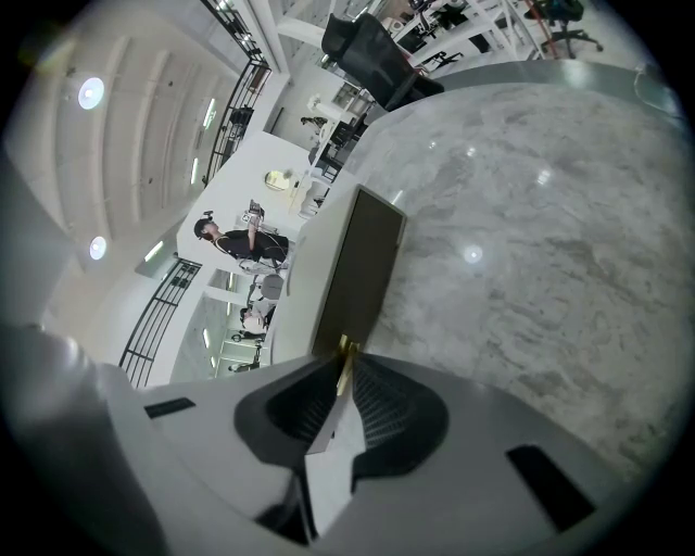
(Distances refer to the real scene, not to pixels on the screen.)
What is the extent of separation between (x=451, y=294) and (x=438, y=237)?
0.124 feet

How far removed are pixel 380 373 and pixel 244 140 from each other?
17.842ft

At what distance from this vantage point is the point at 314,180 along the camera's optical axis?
2994 millimetres

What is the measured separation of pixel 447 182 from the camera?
3.70 inches

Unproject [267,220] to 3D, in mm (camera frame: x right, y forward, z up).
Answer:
(-1926, 3582, 1296)

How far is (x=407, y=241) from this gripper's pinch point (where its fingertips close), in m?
0.094

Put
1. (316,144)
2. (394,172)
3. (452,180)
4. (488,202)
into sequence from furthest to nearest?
1. (316,144)
2. (394,172)
3. (452,180)
4. (488,202)

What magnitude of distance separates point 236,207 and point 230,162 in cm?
101.4

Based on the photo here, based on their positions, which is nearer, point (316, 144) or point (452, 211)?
point (452, 211)

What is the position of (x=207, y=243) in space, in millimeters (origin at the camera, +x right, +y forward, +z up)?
(-3648, 3457, 817)

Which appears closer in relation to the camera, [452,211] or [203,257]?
[452,211]

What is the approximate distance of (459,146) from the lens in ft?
0.287

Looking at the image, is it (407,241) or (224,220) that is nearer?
(407,241)

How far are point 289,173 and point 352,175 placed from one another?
11.903 feet

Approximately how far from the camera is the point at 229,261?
12.925ft

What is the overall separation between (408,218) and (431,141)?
0.267 ft

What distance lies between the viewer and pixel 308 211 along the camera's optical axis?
11.583ft

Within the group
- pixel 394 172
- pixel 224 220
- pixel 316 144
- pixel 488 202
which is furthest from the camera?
pixel 316 144

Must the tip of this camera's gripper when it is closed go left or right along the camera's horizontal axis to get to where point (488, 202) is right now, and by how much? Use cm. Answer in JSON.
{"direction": "right", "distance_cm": 8.2}

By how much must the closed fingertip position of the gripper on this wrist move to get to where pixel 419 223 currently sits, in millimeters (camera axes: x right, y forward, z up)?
(58, 3, 91)

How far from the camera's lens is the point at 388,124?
0.653 ft

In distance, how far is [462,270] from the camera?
7.5 cm

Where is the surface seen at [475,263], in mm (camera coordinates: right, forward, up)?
(64, 70, 6)

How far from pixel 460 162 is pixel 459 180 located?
0.66 inches

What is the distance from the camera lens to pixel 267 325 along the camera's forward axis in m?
2.704

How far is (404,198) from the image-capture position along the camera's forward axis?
0.132 m
